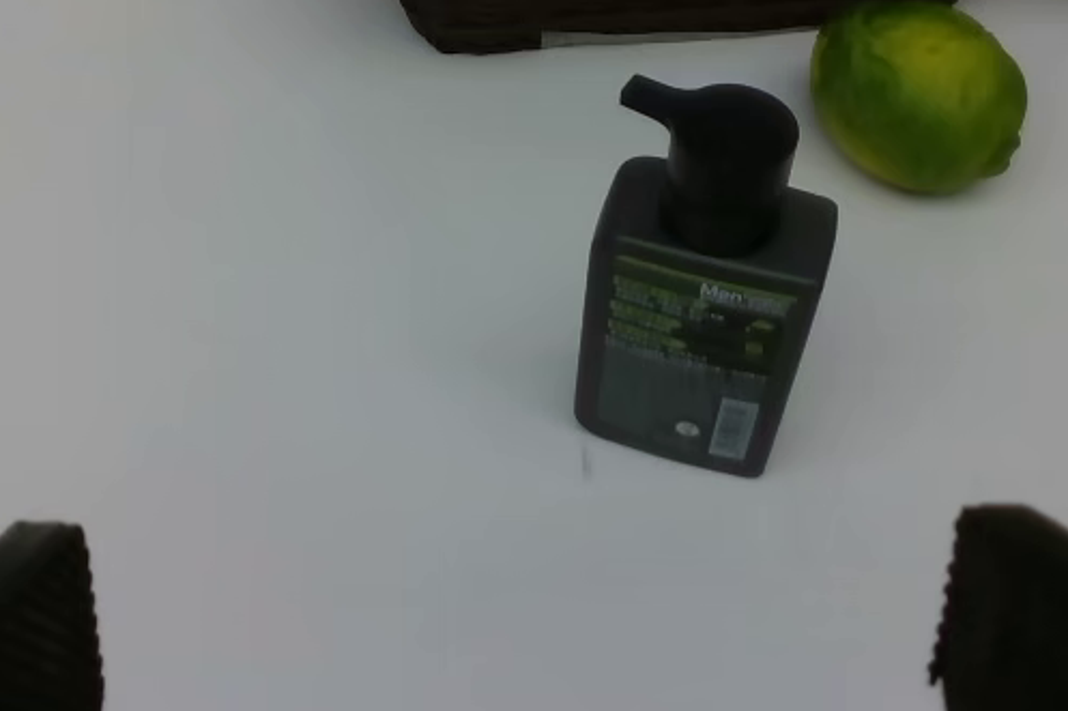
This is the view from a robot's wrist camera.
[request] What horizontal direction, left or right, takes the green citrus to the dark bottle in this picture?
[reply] Left.
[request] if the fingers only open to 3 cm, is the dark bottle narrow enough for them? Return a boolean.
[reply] False
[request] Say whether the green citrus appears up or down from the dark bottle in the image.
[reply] Up.
